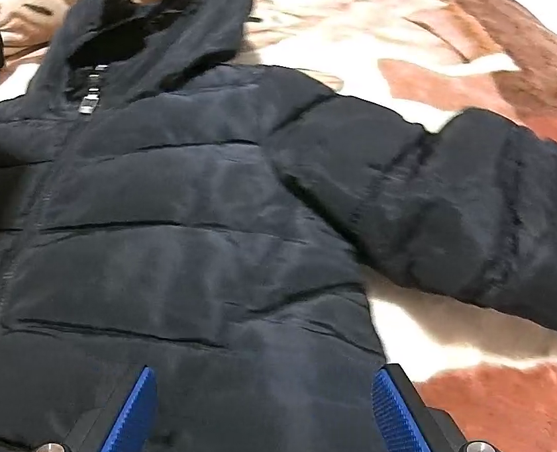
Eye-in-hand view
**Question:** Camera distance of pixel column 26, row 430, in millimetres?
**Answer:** 149

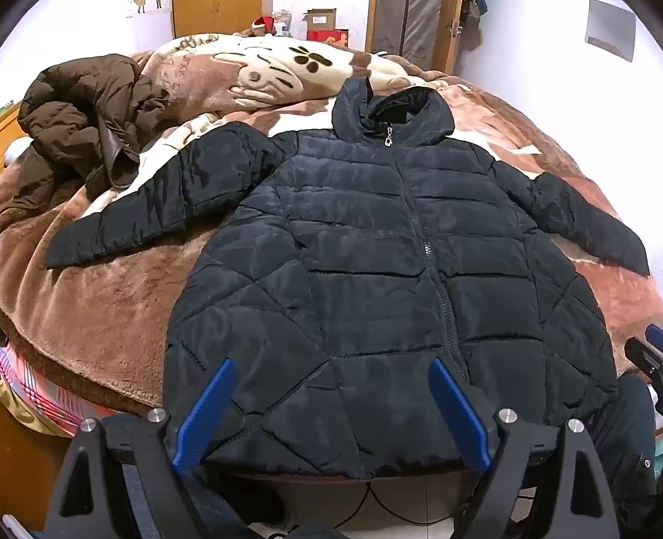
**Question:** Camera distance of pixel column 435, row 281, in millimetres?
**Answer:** 265

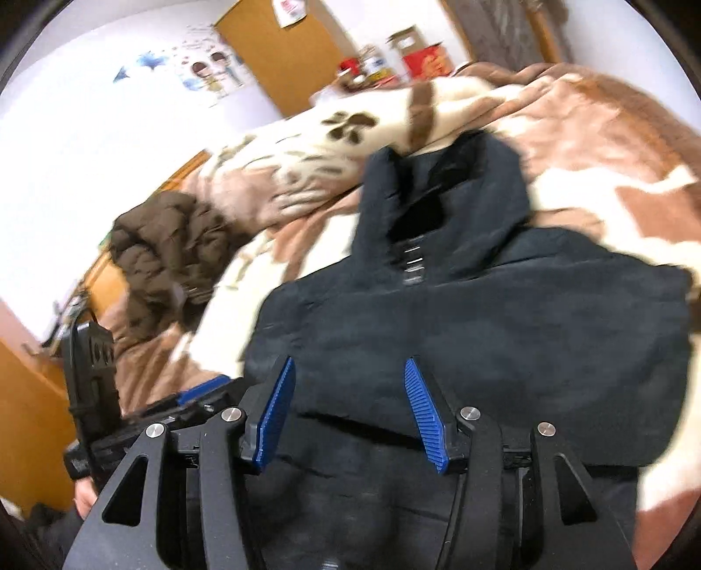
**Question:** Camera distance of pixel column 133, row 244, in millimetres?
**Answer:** 640

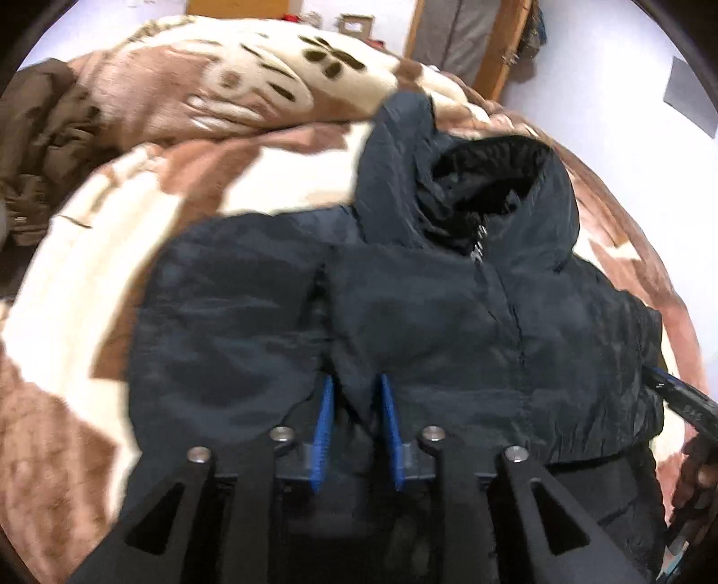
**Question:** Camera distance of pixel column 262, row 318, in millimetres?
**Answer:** 132

